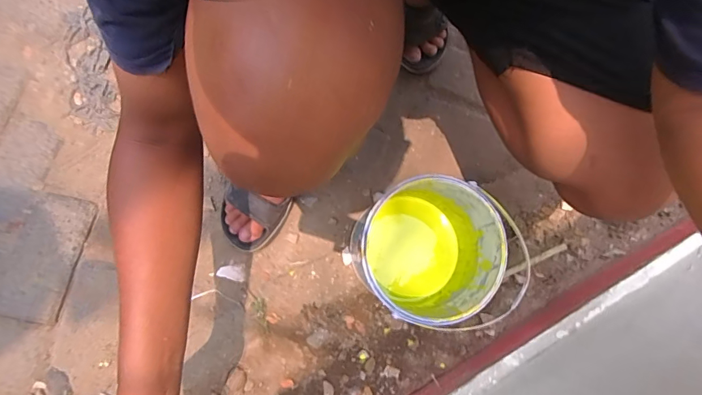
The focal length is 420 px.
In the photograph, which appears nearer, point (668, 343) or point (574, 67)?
point (574, 67)

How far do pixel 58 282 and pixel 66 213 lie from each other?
11.2 cm

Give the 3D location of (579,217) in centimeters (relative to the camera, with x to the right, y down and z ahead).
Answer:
(38.9, 3.4, 71.0)

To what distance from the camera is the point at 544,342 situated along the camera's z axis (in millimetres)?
582

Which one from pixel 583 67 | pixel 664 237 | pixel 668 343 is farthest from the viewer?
pixel 664 237

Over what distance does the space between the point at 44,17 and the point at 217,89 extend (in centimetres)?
82.4

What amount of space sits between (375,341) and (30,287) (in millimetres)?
563

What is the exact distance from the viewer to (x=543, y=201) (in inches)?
28.01

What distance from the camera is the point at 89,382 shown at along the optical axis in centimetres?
65.8

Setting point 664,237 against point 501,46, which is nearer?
point 501,46

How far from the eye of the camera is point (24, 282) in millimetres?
674

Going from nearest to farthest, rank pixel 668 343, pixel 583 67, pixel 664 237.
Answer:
pixel 583 67 → pixel 668 343 → pixel 664 237

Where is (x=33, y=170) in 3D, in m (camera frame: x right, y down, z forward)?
(-0.557, -0.048, 0.732)

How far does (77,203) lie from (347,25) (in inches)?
26.61

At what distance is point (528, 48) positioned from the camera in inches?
16.59

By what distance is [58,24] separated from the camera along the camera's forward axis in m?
0.794

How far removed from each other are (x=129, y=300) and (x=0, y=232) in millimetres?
487

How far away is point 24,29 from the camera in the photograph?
0.791 m

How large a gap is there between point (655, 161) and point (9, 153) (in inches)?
37.33

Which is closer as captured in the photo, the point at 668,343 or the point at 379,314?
the point at 668,343

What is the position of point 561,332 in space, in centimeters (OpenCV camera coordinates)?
(29.3, 18.8, 58.3)

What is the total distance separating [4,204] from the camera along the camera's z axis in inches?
28.01

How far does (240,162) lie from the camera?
23.9 cm
